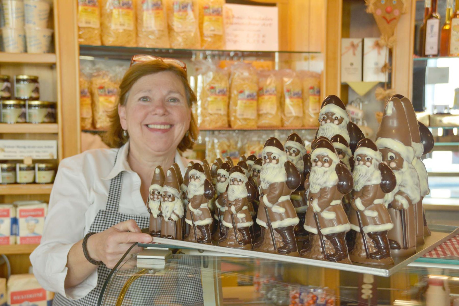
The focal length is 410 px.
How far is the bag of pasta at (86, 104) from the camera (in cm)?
202.1
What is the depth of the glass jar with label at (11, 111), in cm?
190.9
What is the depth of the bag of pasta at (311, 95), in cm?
226.4
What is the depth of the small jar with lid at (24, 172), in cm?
195.0
